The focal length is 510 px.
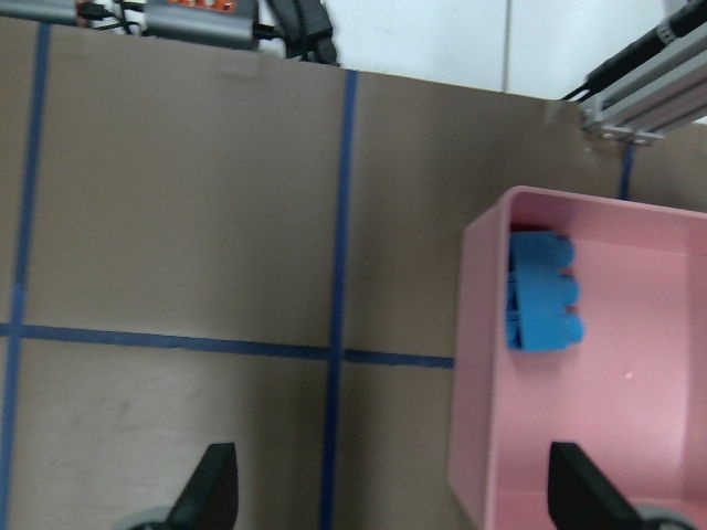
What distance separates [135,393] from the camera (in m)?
0.39

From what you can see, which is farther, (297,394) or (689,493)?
(689,493)

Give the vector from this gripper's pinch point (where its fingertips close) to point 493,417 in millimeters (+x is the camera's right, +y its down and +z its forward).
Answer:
(74, 38, 165)

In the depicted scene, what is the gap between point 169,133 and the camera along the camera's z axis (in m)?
0.40

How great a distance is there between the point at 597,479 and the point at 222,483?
0.09 m

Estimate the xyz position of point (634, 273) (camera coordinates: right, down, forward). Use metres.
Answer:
(0.243, 0.005, 0.448)

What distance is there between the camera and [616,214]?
1.189ft

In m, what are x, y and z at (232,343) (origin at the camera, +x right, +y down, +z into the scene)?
(-0.097, 0.060, 0.403)

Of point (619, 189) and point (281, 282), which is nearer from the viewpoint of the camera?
point (281, 282)

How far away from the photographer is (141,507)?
0.39 meters

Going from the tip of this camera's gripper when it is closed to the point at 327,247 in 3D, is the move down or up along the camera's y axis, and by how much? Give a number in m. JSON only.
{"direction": "up", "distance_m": 0.073}

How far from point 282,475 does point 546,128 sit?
0.36 m

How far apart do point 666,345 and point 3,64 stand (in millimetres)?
589

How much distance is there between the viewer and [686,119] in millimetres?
404

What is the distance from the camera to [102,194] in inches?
15.54

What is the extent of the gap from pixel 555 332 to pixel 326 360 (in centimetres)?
18.1

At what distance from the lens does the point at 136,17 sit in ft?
1.43

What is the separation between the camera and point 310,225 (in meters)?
0.42

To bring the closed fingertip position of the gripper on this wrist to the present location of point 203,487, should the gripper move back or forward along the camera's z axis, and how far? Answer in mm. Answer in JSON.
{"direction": "back", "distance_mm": 40}

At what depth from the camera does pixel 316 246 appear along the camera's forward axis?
41.5 cm

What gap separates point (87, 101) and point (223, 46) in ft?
0.41

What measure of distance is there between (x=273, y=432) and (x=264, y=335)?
7.7 cm

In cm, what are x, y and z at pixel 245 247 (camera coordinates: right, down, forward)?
(-8.8, -1.5, 40.8)

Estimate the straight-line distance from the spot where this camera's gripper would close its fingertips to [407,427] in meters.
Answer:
0.27
